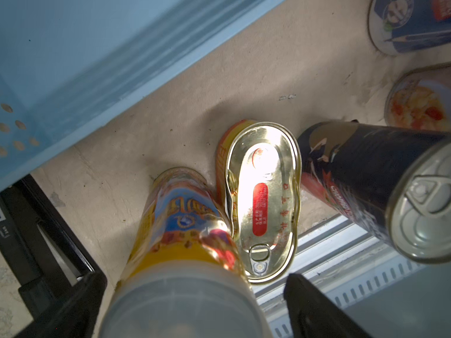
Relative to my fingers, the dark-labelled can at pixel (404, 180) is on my right.
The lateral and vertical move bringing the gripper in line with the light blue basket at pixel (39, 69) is 13.2cm to the left and 8.5cm up.
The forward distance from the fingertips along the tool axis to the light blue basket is 12.1cm.
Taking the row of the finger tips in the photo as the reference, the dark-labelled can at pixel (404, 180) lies above it.
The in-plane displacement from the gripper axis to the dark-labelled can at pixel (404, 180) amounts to 11.1cm to the right and 3.6cm up.
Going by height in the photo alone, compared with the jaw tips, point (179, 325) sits lower.
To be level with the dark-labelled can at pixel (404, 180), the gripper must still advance 3.0cm.
